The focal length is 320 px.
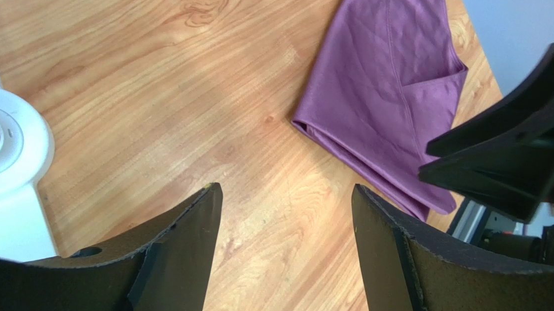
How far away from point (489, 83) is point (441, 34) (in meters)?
0.142

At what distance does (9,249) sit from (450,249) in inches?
7.89

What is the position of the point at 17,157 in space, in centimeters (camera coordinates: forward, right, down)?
(16.1, -12.7, 0.1)

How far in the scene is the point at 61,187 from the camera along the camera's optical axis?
0.197m

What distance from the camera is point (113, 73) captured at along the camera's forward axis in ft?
0.714

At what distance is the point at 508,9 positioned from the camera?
0.470 meters

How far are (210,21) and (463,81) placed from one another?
1.129ft

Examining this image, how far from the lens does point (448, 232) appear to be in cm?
41.4

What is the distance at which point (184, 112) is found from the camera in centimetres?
24.1

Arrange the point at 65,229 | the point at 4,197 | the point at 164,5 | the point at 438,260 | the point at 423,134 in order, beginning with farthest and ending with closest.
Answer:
the point at 423,134 > the point at 164,5 > the point at 65,229 > the point at 4,197 > the point at 438,260

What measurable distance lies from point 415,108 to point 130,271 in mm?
390

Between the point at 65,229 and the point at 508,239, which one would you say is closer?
the point at 65,229

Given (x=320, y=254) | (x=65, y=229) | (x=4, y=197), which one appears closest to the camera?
(x=4, y=197)

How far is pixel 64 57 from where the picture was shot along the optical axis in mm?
203

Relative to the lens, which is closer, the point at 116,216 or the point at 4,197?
the point at 4,197

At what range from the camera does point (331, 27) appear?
0.325 meters

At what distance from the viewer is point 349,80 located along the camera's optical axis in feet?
1.086

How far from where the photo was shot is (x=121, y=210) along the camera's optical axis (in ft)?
0.700

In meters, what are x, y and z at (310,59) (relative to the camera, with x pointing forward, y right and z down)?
(0.310, 0.032, -0.092)

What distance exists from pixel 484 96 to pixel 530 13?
5.24 inches

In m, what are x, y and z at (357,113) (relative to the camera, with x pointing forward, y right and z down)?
(0.332, 0.083, -0.044)

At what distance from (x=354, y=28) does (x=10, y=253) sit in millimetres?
337

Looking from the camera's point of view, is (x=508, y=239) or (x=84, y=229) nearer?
(x=84, y=229)
